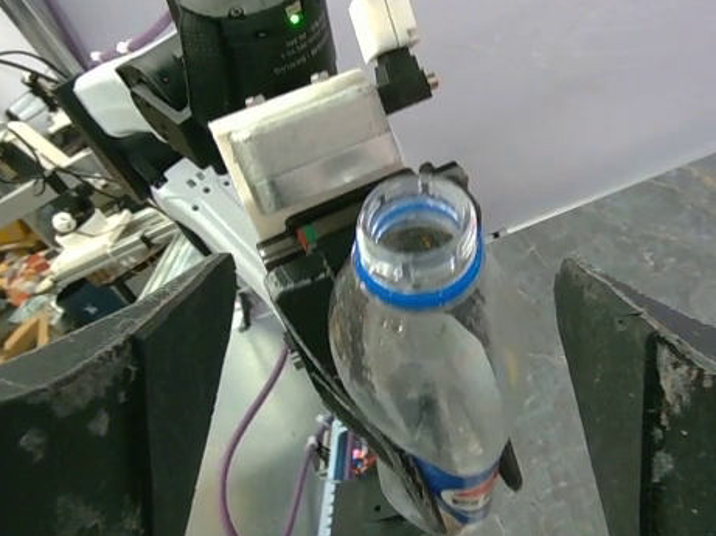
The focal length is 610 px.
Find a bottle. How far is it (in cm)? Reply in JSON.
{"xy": [424, 309], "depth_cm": 13.6}
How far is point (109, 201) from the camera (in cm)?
138.3
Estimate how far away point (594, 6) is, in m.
0.69
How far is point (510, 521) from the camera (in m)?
0.46
